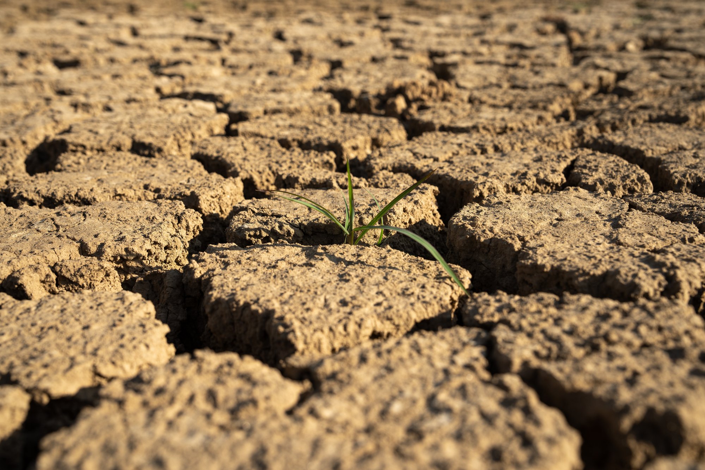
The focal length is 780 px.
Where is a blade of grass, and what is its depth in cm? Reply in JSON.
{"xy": [421, 243], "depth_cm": 36.6}
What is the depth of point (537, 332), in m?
0.33
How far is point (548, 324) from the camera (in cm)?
33.7
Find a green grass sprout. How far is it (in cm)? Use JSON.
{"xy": [372, 222], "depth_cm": 41.3}
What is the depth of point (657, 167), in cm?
50.2
